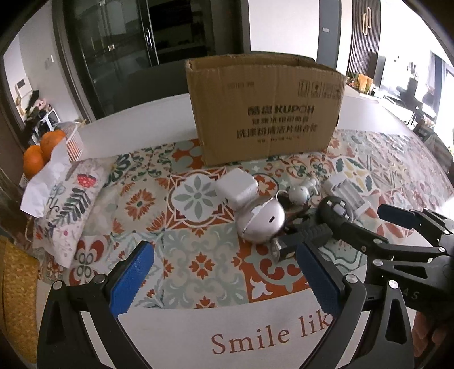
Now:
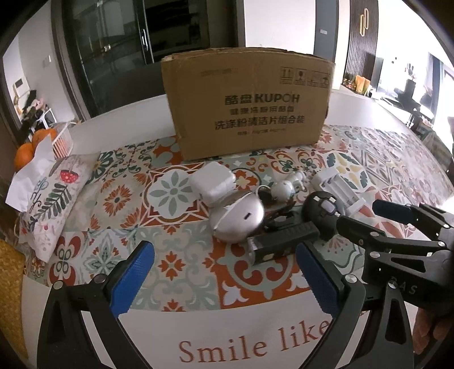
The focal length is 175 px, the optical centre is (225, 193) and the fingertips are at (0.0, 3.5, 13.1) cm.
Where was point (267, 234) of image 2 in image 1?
[288, 235]
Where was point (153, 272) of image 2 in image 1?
[184, 272]
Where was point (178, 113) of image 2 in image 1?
[203, 122]
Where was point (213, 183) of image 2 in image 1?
[239, 189]
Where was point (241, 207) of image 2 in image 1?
[266, 212]
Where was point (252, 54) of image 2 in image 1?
[274, 69]
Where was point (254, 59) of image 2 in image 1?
[276, 73]
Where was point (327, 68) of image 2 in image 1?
[339, 81]
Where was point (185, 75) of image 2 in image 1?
[212, 87]
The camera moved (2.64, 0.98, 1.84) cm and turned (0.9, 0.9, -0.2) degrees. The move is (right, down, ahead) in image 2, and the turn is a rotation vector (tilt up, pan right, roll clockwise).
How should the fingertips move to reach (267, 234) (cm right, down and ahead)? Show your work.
Same point in image 1: (288, 235)
Lens distortion: too large to triangulate
Depth ≈ 15.6 cm
Right of the camera ≈ 3.9 cm
Down from the camera ≈ 3.9 cm
Offset = (right, down, depth) − fingertips = (3.9, 3.9, 15.6) − (0.0, 3.5, 13.1) = (3.9, 0.4, 2.5) cm
If I closed now, would that point be between the fingertips? no
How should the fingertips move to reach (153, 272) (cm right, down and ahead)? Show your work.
Same point in image 1: (184, 272)
Lens distortion: too large to triangulate
Depth ≈ 16.2 cm
Right of the camera ≈ -7.6 cm
Down from the camera ≈ 8.4 cm
Offset = (right, down, depth) − fingertips = (-7.6, 8.4, 16.2) − (0.0, 3.5, 13.1) = (-7.6, 4.9, 3.1) cm
If I closed now, would that point be between the fingertips? no
